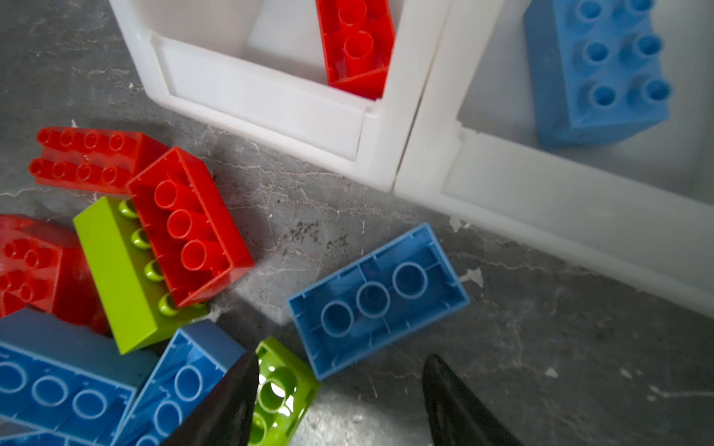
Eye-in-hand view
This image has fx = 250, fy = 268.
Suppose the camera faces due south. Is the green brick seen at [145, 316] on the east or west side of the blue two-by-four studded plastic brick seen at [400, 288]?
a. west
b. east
b.
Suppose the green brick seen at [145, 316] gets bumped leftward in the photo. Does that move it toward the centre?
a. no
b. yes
a.
